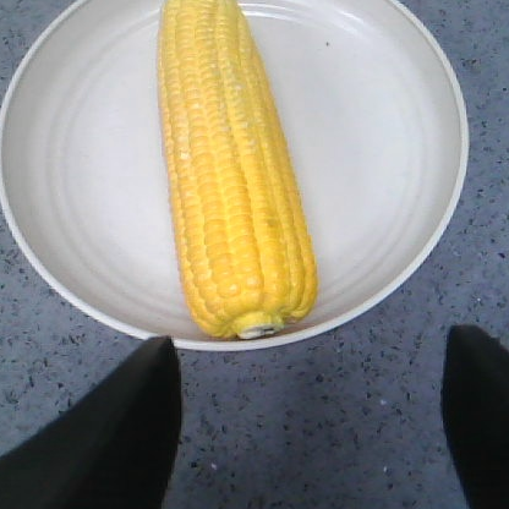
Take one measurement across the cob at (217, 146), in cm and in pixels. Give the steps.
Real size ≈ 4.6 cm
Edge pixels: (165, 157), (282, 133)
Size in the image = sqrt((282 - 165)^2 + (157 - 133)^2) = 119 px
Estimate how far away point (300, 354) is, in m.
0.238
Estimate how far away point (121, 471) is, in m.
0.086
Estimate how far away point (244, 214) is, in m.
0.207
